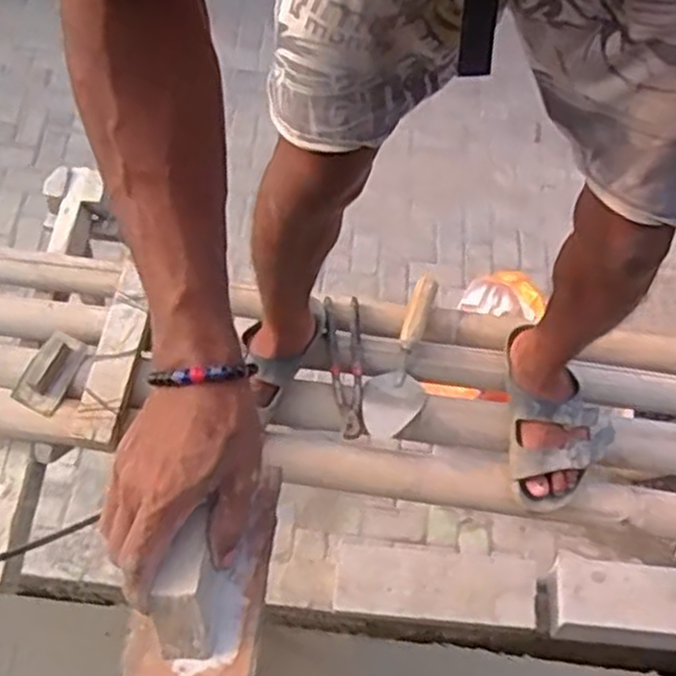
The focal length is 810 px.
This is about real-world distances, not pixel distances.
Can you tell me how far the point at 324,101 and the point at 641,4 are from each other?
0.236 meters

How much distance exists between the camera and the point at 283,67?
65.8 centimetres

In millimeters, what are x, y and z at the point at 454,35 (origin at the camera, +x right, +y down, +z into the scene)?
(91, -237, 651)

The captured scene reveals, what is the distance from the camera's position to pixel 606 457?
3.605 feet

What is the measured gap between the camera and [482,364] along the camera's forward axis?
1.141 m

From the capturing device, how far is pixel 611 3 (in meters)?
0.597

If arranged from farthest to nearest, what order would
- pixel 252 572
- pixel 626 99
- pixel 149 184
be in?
pixel 626 99, pixel 252 572, pixel 149 184

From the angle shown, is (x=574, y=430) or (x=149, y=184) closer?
(x=149, y=184)

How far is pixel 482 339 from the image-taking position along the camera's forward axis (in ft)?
3.830

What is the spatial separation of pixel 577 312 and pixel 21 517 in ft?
2.570

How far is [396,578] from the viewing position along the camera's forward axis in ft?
7.408

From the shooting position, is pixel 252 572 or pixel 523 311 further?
pixel 523 311

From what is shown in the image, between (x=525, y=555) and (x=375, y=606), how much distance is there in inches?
19.72

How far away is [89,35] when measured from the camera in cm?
41.8

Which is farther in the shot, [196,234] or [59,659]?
[59,659]

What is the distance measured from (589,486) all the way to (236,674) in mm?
740

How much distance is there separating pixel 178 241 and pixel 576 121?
1.299 ft

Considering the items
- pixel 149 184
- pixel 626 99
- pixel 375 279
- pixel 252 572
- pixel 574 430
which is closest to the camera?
pixel 149 184

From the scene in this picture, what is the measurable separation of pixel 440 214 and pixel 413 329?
6.110ft

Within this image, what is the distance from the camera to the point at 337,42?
619 millimetres

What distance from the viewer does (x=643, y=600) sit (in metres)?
2.230

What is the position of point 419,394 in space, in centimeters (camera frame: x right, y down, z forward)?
(11.4, 8.0, 114.0)

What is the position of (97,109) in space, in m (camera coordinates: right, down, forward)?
(-0.128, -0.121, 0.434)
